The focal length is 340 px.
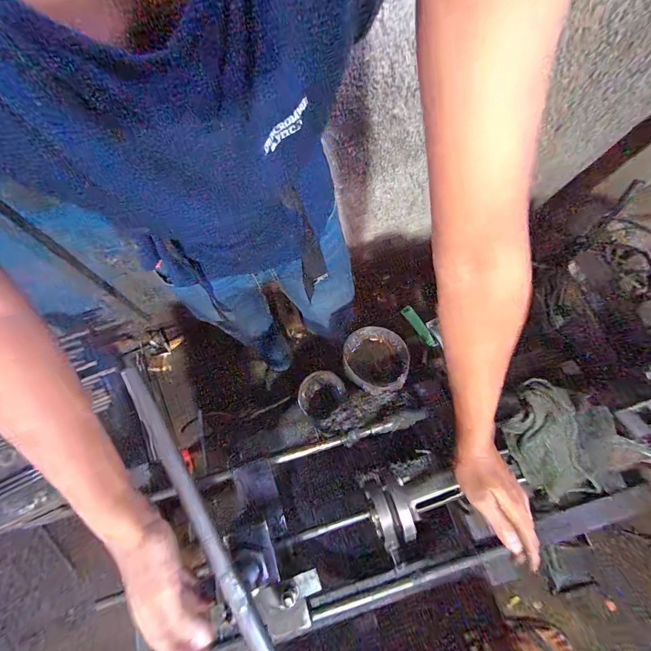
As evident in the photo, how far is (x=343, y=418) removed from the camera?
0.56 metres

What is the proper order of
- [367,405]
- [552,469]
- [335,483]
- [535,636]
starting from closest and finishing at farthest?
[552,469] → [335,483] → [367,405] → [535,636]

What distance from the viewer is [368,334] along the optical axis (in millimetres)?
649

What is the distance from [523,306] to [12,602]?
1584 mm

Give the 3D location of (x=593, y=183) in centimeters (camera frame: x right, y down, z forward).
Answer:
(92.4, -49.0, 117.8)

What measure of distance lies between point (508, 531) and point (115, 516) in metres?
0.40

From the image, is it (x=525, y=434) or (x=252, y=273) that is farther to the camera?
(x=252, y=273)

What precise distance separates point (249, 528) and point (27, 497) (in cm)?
74.0

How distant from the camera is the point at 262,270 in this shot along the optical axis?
586 millimetres

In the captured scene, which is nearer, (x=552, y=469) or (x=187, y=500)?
(x=187, y=500)

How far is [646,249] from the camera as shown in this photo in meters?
1.31

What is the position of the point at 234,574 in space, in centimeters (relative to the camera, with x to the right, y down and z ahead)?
(-8.4, 22.7, 31.2)

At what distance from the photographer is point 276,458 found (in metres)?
0.54

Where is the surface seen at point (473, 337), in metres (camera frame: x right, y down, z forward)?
(0.143, 0.012, 0.330)

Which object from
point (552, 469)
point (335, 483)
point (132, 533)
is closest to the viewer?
point (132, 533)

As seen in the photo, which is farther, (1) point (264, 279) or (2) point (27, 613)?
(2) point (27, 613)

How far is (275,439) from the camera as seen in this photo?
565 mm

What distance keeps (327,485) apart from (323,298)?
336mm

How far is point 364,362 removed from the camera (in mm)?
622

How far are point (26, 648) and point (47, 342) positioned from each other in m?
1.31

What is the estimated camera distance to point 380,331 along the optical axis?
0.65 m

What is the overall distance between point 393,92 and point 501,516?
0.83m

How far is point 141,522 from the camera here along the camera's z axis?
0.961ft
